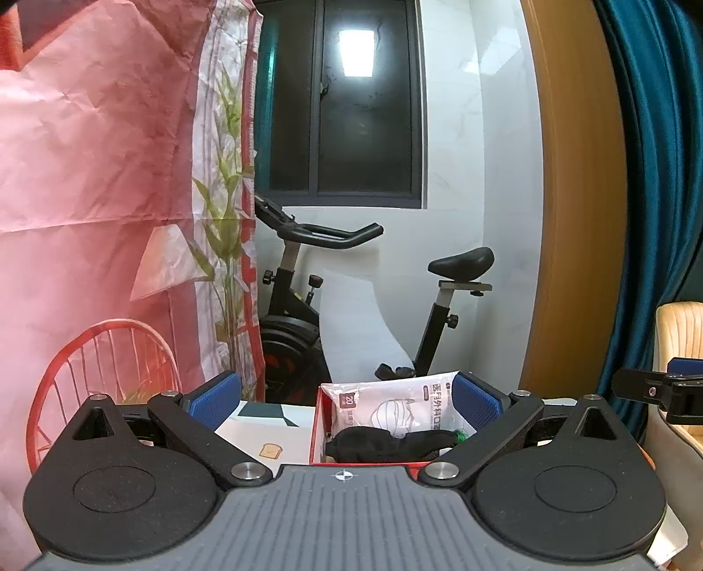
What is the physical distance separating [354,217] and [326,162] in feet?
1.076

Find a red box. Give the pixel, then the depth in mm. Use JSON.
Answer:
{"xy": [317, 421], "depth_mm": 496}

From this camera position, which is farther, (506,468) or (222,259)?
(222,259)

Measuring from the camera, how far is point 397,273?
139.4 cm

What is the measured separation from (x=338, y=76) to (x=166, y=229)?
1291 millimetres

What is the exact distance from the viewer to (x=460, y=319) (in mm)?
1426

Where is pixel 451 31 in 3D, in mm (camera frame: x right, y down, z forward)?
(500, -1253, 1118)

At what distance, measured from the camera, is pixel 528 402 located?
0.083 metres

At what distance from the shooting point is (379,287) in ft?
4.608

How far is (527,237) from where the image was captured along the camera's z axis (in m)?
0.926

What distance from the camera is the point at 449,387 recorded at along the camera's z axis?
592 millimetres

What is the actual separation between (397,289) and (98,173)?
1217 millimetres

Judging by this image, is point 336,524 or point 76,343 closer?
point 336,524

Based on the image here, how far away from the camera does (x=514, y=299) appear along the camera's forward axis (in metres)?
1.015

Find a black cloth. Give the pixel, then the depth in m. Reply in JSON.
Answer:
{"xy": [387, 444], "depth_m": 0.530}

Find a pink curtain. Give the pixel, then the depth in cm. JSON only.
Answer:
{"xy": [88, 175], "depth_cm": 31.1}

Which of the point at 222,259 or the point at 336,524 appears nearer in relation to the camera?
the point at 336,524

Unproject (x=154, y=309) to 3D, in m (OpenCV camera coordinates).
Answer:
(-0.333, 0.024, 0.505)

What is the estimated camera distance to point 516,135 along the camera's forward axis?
3.007 ft

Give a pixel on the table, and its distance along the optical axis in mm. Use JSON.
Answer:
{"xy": [263, 432], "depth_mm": 638}

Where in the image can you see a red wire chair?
[110, 374]

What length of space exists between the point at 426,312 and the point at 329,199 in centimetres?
66.6
